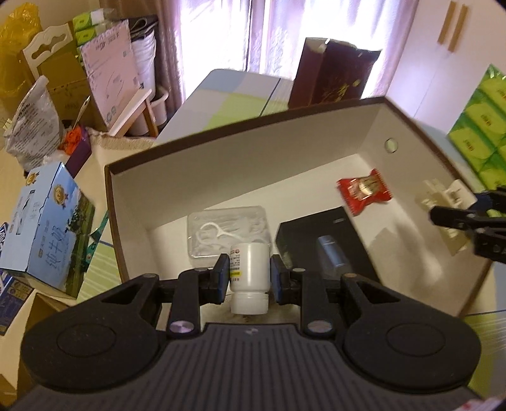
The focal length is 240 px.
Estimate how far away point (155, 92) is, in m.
1.264
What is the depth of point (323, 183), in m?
0.310
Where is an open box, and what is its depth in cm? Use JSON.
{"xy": [221, 151], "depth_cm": 21.3}
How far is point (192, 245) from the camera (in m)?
0.228
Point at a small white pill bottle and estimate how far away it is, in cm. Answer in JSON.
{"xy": [249, 269], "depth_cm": 13.1}
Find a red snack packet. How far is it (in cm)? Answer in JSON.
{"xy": [363, 191], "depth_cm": 28.1}
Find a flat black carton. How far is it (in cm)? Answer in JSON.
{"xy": [322, 243], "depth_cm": 21.5}
